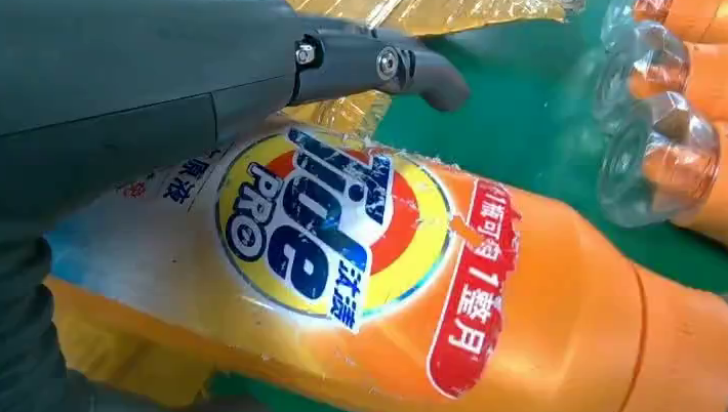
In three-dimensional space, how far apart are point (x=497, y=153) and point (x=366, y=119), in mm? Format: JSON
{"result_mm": 59}

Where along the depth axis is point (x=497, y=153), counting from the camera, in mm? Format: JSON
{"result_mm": 189}

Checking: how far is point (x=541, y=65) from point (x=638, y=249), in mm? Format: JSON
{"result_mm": 107}

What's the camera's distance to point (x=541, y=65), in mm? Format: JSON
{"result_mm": 222}

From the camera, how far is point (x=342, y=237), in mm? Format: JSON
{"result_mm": 100}

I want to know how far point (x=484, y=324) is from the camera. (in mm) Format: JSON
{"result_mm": 95}

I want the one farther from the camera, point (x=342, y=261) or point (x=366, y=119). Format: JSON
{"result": "point (x=366, y=119)"}

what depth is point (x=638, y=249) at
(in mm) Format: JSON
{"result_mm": 159}

